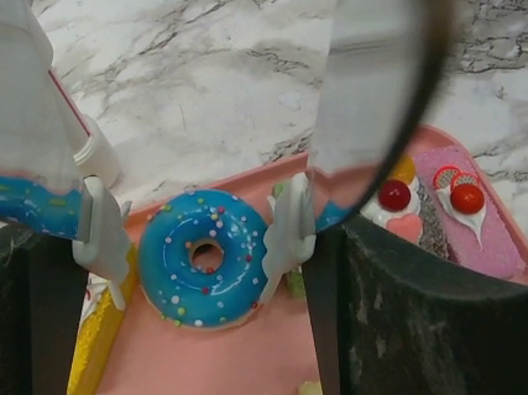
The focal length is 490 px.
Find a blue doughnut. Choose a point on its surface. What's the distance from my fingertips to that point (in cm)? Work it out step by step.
Where the fingertips would meet: at (199, 191), depth: about 14.9 cm
Blue doughnut: at (192, 296), depth: about 22.2 cm
Ahead = object depth - fingertip depth = 22.2 - 14.9 = 7.3 cm
Right of the fingertips: about -0.6 cm
Down from the fingertips: about 5.8 cm
Straight-line distance = sqrt(ahead^2 + right^2 + down^2) = sqrt(7.3^2 + (-0.6)^2 + 5.8^2) = 9.3 cm
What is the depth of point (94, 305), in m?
0.219
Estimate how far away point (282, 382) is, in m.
0.224
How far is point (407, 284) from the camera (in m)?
0.070
